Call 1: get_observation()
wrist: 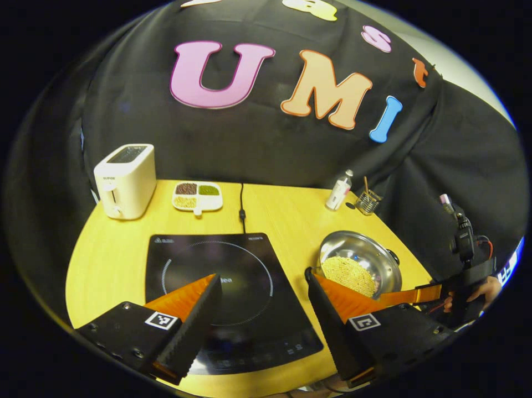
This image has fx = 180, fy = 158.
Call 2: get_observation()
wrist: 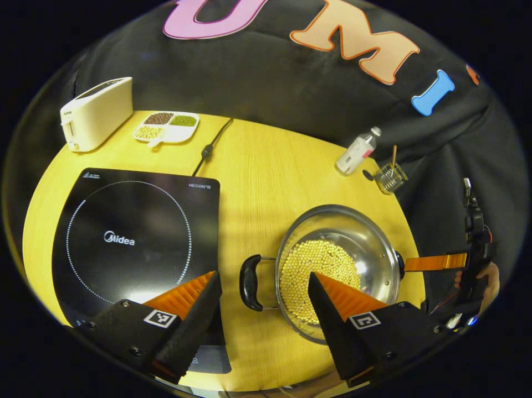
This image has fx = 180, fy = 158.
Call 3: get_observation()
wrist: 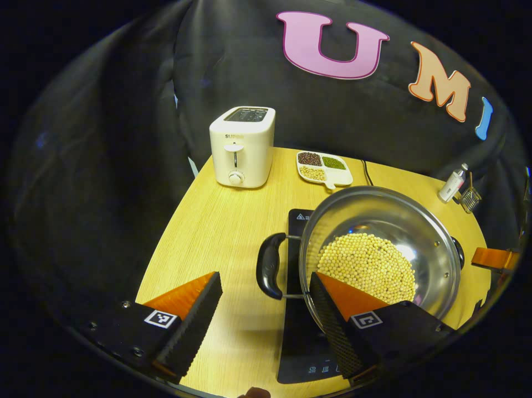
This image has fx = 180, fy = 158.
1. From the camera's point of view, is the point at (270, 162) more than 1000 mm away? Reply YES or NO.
NO
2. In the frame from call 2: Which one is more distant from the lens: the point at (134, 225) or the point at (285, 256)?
My answer is the point at (285, 256).
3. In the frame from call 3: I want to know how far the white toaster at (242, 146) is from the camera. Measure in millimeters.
It's about 318 mm away.
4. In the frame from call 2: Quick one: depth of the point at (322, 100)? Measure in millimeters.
Estimated at 421 mm.
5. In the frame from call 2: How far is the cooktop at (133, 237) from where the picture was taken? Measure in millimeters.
Around 168 mm.
